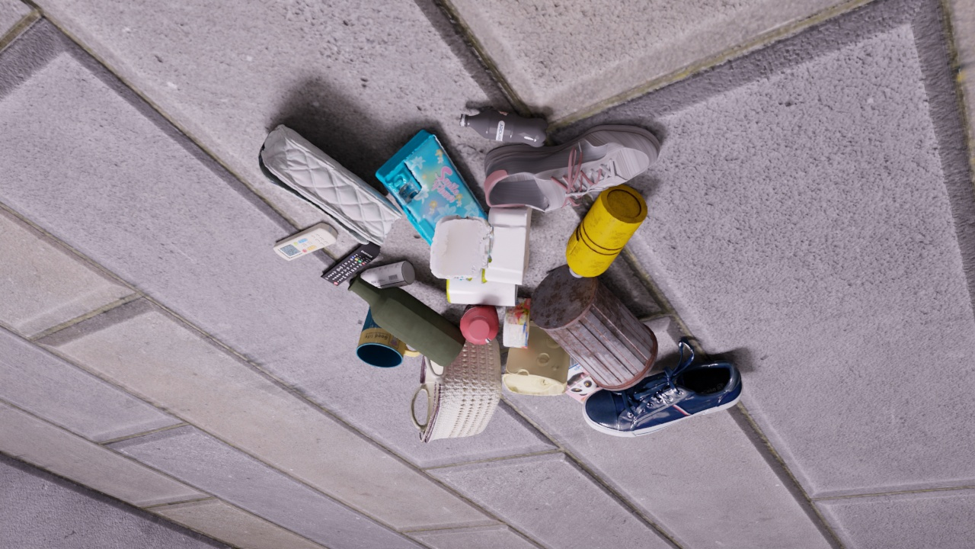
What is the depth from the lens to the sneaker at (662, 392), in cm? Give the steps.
Edges: (583, 415), (737, 367)
True size across the line of sight: about 29.0 cm
Size in pixels = sqrt((737 - 583)^2 + (415 - 367)^2) = 161 px
Focal length: about 700 px
Depth = focal length * true size / size in pixels = 700 * 29.0 / 161 = 126.1 cm
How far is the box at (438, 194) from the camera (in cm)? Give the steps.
Edges: (423, 129), (484, 221)
True size across the line of sight: about 15.5 cm
Size in pixels = sqrt((484 - 423)^2 + (221 - 129)^2) = 110 px
Depth = focal length * true size / size in pixels = 700 * 15.5 / 110 = 98.6 cm
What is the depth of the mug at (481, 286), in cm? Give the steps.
Edges: (446, 285), (517, 288)
True size across the line of sight: about 11.2 cm
Size in pixels = sqrt((517 - 446)^2 + (288 - 285)^2) = 71 px
Depth = focal length * true size / size in pixels = 700 * 11.2 / 71 = 110.4 cm
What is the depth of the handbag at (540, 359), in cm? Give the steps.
Edges: (531, 322), (531, 395)
True size across the line of sight: about 12.9 cm
Size in pixels = 395 - 322 = 73 px
Depth = focal length * true size / size in pixels = 700 * 12.9 / 73 = 123.7 cm
